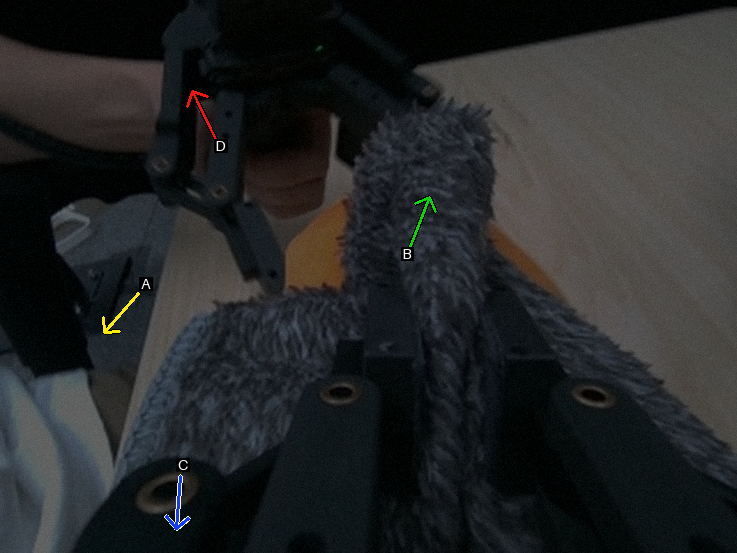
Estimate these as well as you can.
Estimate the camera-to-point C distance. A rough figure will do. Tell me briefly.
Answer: From where the picture was taken, point C is about 50 mm away.
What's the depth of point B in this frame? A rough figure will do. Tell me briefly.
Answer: Point B lies at roughly 97 mm from the camera.
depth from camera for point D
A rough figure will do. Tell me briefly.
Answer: Point D appears at a camera distance of 197 mm.
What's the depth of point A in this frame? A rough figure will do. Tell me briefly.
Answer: The distance from the camera to point A is 1294 mm.
